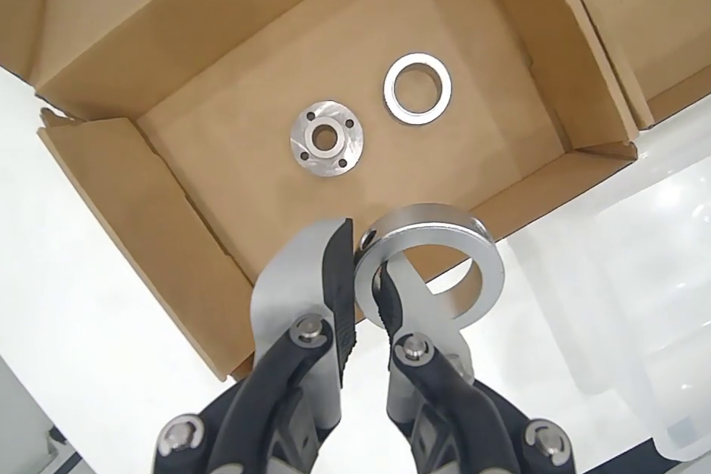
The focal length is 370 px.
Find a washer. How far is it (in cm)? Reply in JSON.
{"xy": [411, 61], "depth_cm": 26.0}
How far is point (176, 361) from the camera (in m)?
0.324
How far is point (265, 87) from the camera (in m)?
0.277
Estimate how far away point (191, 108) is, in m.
0.281
